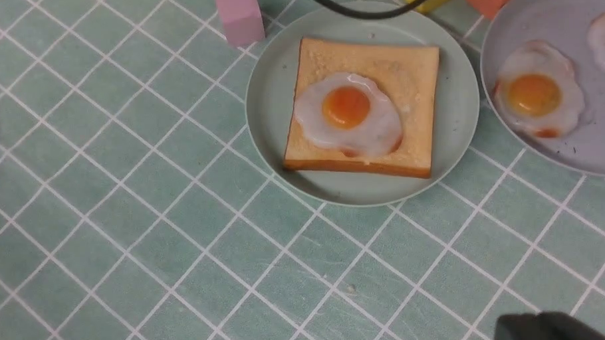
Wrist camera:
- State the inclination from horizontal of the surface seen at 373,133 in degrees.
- 4 degrees
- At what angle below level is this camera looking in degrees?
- 65 degrees
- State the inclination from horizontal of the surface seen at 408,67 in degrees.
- 1 degree
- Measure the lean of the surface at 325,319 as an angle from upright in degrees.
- 90 degrees
